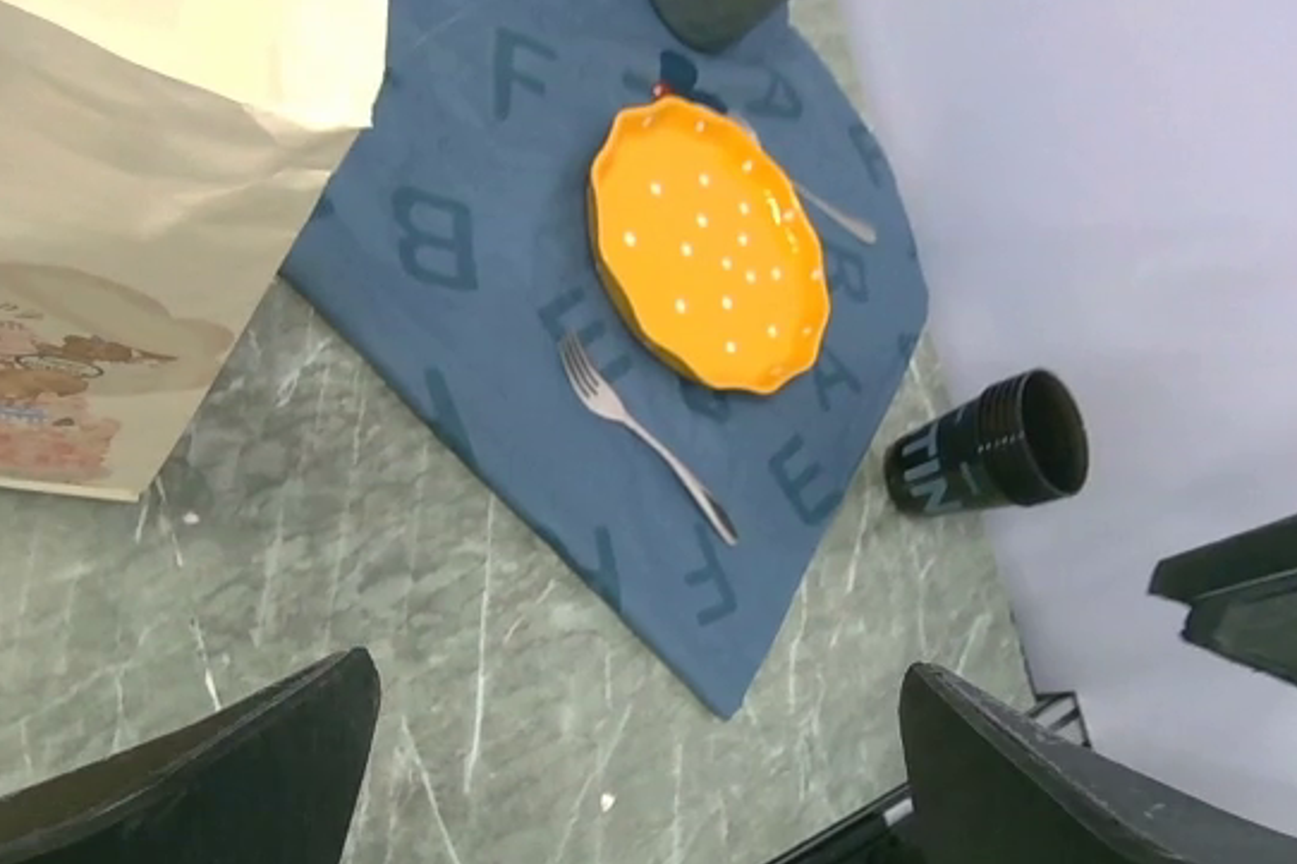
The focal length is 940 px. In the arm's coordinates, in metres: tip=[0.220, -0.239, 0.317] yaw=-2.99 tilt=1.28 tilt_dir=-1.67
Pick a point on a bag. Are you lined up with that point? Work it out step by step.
Bag: pixel (125, 156)
Spot straight below the gripper: (175, 779)
Offset right in the image ≈ -0.079 m
Offset up in the image ≈ 0.093 m
Image right, in the arm's axes = (cos(yaw), sin(yaw)) = (cos(-2.99), sin(-2.99)) = (-0.989, -0.151)
Image up, in the arm's axes = (-sin(yaw), cos(yaw)) = (0.151, -0.989)
Move = offset right × image right + offset up × image up = -0.079 × (-0.989, -0.151) + 0.093 × (0.151, -0.989) = (0.092, -0.080) m
Goal = tip + move = (0.220, -0.239) + (0.092, -0.080) = (0.312, -0.319) m
Distance to move = √(0.092² + (-0.080)²) = 0.122 m
Lined up (within 0.02 m)? 0.122 ≥ 0.02, so no
